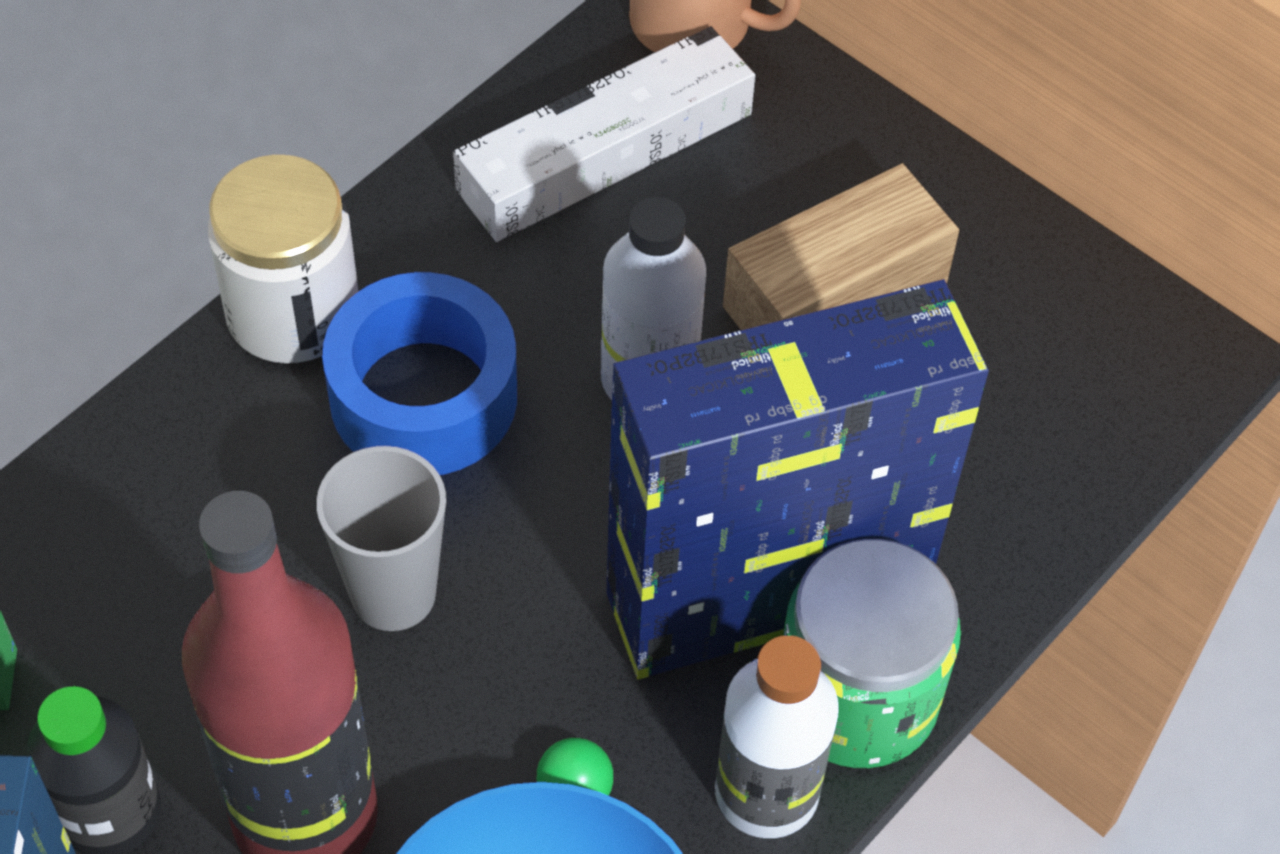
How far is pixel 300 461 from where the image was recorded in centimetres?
133.8

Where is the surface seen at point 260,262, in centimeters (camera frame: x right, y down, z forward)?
(-20.9, -9.0, 129.0)

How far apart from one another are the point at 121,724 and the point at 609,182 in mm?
481

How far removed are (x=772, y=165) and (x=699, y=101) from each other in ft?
0.21

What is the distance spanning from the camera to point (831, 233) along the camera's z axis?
1.36 metres

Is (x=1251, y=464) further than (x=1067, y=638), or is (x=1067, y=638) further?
(x=1067, y=638)

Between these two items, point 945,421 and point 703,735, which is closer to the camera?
point 945,421

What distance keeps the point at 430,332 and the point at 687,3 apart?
27.2 centimetres

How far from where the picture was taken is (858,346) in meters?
1.11

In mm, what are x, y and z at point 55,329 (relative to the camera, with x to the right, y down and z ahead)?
(-591, -99, 2372)

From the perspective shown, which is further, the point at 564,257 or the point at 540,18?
the point at 540,18

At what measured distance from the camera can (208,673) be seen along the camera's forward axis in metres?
1.04

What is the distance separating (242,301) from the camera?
1325 millimetres

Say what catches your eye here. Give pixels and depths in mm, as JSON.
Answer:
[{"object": "box", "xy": [779, 464], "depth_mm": 1121}]

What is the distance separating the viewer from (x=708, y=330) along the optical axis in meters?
1.39

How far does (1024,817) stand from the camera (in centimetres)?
211.5

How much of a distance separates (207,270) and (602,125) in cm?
107.8

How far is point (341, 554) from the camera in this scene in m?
1.21
